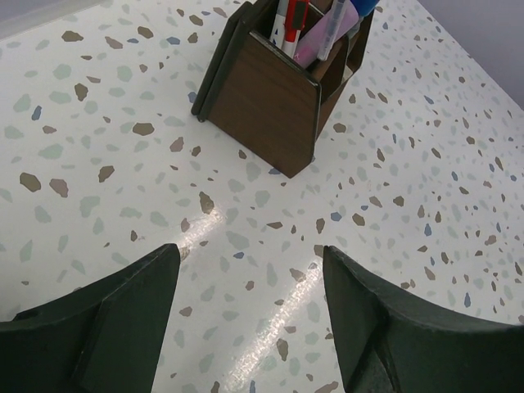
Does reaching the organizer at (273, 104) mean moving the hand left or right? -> right
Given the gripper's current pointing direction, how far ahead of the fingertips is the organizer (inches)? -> approx. 7.0 inches
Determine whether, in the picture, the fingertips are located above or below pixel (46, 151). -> below
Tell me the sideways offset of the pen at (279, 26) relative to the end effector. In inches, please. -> right: 0.8 inches
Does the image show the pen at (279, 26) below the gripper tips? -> no
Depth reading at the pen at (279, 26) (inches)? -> approx. 10.9 inches
